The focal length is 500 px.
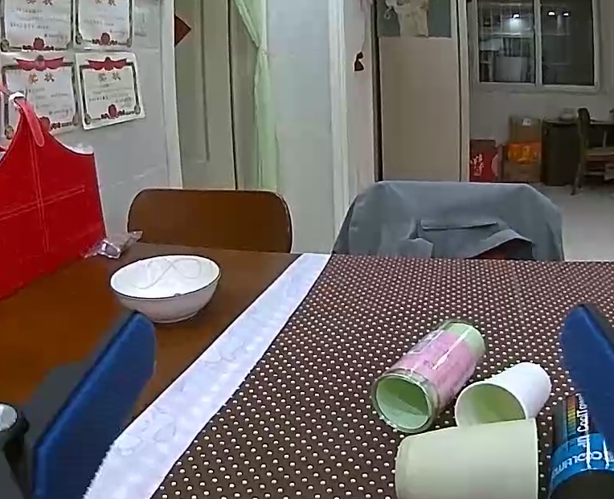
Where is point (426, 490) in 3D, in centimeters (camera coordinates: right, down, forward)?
(8.3, 18.4, 33.3)

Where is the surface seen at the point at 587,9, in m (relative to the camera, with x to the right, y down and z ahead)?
(2.795, -2.329, 3.927)

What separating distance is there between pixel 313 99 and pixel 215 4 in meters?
0.707

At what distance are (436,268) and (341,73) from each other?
5.893 ft

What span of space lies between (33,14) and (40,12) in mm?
27

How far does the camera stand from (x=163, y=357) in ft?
1.984

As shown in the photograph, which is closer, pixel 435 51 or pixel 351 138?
pixel 351 138

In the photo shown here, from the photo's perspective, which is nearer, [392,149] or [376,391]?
[376,391]

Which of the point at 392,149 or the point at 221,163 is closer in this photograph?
the point at 221,163

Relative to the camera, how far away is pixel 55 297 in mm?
781

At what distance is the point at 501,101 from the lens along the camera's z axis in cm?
454.1

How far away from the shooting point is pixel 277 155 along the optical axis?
2541 millimetres

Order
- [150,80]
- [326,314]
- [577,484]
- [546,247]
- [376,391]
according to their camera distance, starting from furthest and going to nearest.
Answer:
1. [150,80]
2. [546,247]
3. [326,314]
4. [376,391]
5. [577,484]

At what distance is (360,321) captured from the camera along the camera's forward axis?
679 mm

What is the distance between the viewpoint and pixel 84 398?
88 millimetres

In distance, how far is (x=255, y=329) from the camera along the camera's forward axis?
2.215 ft

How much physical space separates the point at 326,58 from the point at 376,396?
2.163 meters

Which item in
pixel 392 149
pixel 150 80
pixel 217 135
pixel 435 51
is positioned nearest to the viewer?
pixel 150 80

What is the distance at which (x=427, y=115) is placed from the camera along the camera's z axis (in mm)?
3716

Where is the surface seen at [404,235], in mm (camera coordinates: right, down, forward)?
(217, -31, 1090)

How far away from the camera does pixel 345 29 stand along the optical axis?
7.806 feet

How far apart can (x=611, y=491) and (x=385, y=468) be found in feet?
0.640

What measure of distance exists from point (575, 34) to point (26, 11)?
4.854m
